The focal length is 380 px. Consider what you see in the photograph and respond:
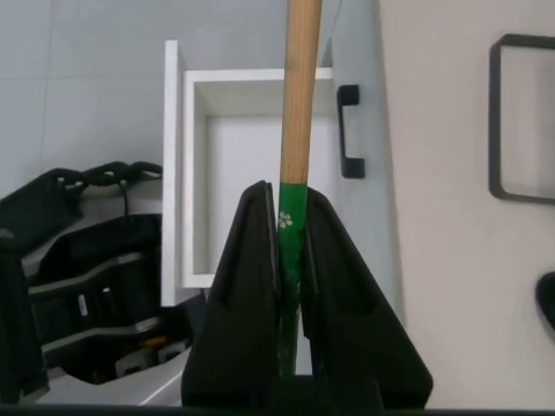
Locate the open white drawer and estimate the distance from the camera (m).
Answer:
(178, 172), 0.540 m

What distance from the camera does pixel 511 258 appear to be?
0.879ft

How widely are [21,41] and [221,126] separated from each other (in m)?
0.90

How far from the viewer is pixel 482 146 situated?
0.28 meters

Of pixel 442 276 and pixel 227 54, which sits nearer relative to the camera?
pixel 442 276

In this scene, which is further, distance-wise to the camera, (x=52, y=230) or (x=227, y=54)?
(x=227, y=54)

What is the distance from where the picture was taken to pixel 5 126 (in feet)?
3.52

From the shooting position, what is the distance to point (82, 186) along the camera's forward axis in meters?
0.83

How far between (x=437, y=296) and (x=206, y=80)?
1.453 ft

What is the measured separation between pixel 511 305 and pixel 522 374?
0.04m

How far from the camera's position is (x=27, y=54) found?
1102 mm

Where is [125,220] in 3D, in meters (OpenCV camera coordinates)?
(-0.343, 0.028, 0.835)

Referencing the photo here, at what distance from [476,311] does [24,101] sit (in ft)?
4.17

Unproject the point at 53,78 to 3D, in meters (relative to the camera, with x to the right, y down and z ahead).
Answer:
(-0.671, -0.391, 1.089)

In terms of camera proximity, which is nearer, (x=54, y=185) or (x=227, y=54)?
(x=54, y=185)

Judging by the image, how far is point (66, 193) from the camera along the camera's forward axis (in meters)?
0.82

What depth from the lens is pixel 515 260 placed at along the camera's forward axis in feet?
0.88

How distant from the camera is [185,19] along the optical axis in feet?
3.61
